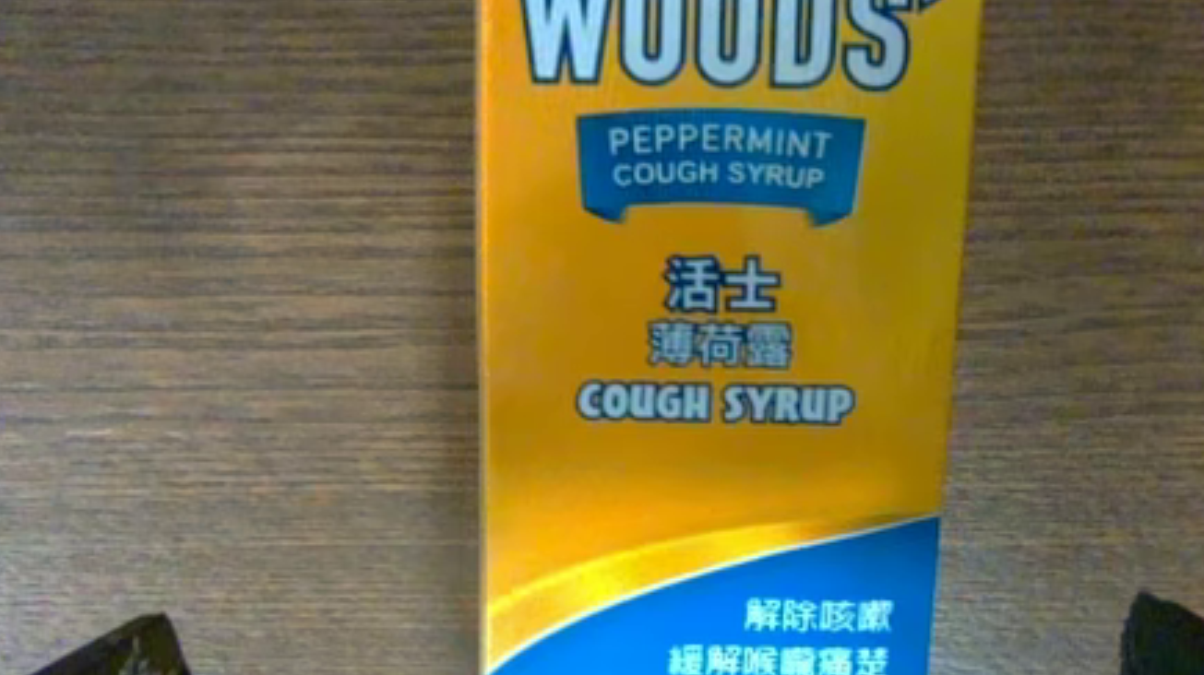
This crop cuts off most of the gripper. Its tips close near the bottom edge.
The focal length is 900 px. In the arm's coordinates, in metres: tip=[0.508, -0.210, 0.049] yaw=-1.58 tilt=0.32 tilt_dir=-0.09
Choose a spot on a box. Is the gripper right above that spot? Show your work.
Box: pixel (732, 6)
Spot straight below the gripper: (613, 616)
Error right in the picture ≈ 0.012 m
Error up in the picture ≈ 0.070 m
Picture right, in the arm's axes = (cos(yaw), sin(yaw)) = (cos(-1.58), sin(-1.58)) = (-0.009, -1.000)
Picture up, in the arm's axes = (-sin(yaw), cos(yaw)) = (1.000, -0.009)
Move = error right × picture right + error up × picture up = 0.012 × (-0.009, -1.000) + 0.070 × (1.000, -0.009) = (0.070, -0.013) m
New position = tip + move = (0.508, -0.210) + (0.070, -0.013) = (0.578, -0.223) m
Length of the move = √(0.070² + (-0.013)²) = 0.071 m
Lined up (within 0.02 m)? 0.071 ≥ 0.02, so no
